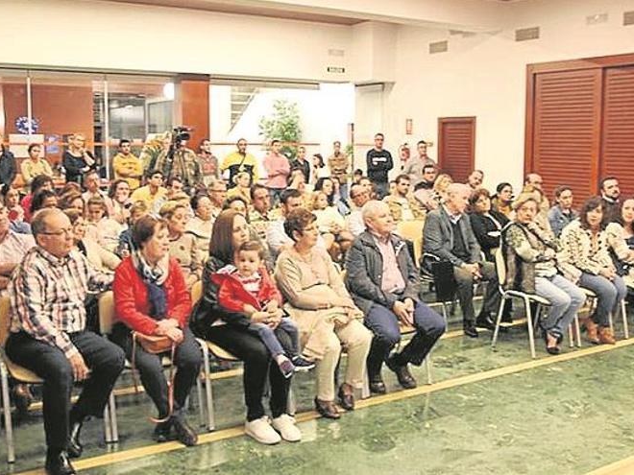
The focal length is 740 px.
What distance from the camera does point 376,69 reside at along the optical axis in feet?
42.6

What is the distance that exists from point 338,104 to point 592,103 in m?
6.31

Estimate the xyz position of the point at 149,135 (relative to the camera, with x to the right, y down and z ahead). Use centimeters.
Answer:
(-280, -170, 1234)

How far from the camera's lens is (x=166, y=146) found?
9683 millimetres

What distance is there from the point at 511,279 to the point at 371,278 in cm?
152

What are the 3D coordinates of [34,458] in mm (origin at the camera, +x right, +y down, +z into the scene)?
(-1346, 1052, 3497)

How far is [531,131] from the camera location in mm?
10874

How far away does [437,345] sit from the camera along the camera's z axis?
5687 mm

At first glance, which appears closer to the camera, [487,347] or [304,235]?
[304,235]

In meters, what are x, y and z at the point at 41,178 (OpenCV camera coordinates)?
(-2.23, -0.48, 5.94)

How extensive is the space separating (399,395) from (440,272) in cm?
148

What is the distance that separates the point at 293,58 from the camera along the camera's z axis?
495 inches

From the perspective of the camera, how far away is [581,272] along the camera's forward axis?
5795 millimetres

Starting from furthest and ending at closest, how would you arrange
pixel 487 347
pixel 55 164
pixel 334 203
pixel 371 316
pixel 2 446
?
pixel 55 164 → pixel 334 203 → pixel 487 347 → pixel 371 316 → pixel 2 446

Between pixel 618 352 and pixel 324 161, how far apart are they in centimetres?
921

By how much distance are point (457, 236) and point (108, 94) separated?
7.59m

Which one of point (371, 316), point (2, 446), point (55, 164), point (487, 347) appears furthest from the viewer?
point (55, 164)

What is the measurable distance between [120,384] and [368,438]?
1.71 meters

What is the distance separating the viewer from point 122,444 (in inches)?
145

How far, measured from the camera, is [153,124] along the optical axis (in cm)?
1241

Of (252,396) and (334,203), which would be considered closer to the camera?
(252,396)

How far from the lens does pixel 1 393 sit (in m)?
3.81

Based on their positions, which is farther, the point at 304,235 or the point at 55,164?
the point at 55,164
